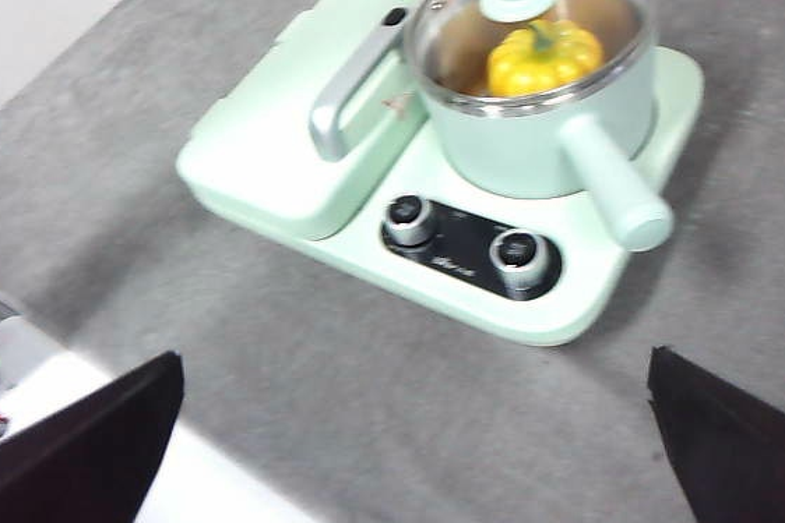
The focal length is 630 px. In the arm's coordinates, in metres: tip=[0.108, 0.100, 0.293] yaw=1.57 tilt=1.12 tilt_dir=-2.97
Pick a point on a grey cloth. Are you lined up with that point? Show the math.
Grey cloth: at (433, 437)
Going straight down, the gripper lands: below the image
Offset right in the image: about -0.082 m
Offset up in the image: about 0.103 m
Image right, in the arm's axes = (cos(yaw), sin(yaw)) = (cos(1.57), sin(1.57)) = (0.001, 1.000)
Image up, in the arm's axes = (-sin(yaw), cos(yaw)) = (-1.000, 0.001)
Move = offset right * image right + offset up * image up = -0.082 * (0.001, 1.000) + 0.103 * (-1.000, 0.001) = (-0.103, -0.082) m
New position = tip + move = (0.108, 0.100) + (-0.103, -0.082) = (0.005, 0.018) m
Length of the move = sqrt((-0.103)^2 + (-0.082)^2) = 0.132 m
Lined up (within 0.02 m)? 0.132 >= 0.02, so no
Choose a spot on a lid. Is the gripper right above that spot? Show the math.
Lid: at (532, 36)
Going straight down, the gripper lands: below the image
Offset right in the image: about 0.031 m
Offset up in the image: about 0.327 m
Image right, in the arm's axes = (cos(yaw), sin(yaw)) = (cos(1.57), sin(1.57)) = (0.001, 1.000)
Image up, in the arm's axes = (-sin(yaw), cos(yaw)) = (-1.000, 0.001)
Move = offset right * image right + offset up * image up = 0.031 * (0.001, 1.000) + 0.327 * (-1.000, 0.001) = (-0.327, 0.031) m
New position = tip + move = (0.108, 0.100) + (-0.327, 0.031) = (-0.219, 0.131) m
Length of the move = sqrt((-0.327)^2 + 0.031^2) = 0.328 m
Lined up (within 0.02 m)? 0.328 >= 0.02, so no
